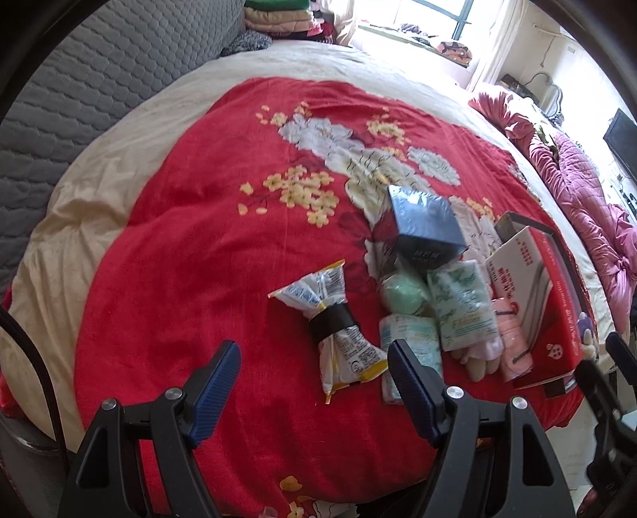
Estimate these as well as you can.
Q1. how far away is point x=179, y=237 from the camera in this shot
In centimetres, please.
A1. Estimated at 21.3 cm.

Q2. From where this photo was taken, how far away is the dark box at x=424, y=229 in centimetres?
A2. 20.4 cm.

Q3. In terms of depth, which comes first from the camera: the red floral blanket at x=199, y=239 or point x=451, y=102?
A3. It looks like the red floral blanket at x=199, y=239 is nearer.

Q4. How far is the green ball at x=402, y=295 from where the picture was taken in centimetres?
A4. It's roughly 19.3 cm from the lens.

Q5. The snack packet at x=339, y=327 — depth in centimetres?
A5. 17.8 cm.

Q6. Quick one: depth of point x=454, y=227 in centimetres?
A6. Roughly 21.1 cm from the viewpoint.

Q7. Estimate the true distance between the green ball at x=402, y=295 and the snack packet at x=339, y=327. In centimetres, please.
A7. Estimated: 6.0 cm.

